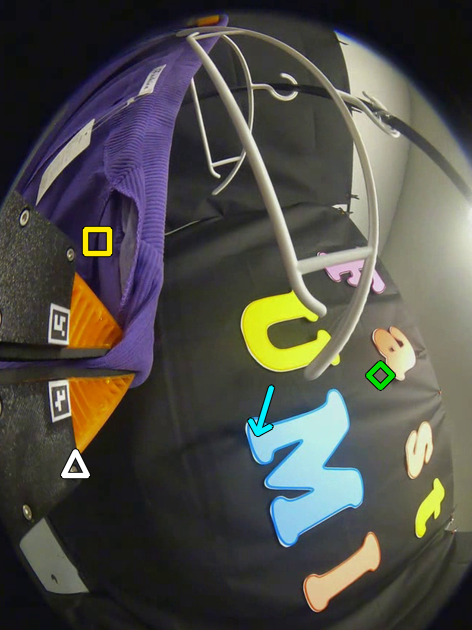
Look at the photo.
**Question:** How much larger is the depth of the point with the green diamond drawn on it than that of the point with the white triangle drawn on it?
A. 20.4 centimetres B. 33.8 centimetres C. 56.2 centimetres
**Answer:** C.

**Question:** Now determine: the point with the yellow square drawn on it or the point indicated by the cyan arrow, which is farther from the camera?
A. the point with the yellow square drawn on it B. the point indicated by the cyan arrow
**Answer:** B.

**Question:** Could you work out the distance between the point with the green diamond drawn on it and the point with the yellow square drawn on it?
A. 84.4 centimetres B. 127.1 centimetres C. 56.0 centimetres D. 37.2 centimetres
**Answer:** A.

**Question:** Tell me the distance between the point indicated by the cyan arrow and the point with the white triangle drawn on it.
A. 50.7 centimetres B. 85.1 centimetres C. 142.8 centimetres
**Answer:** A.

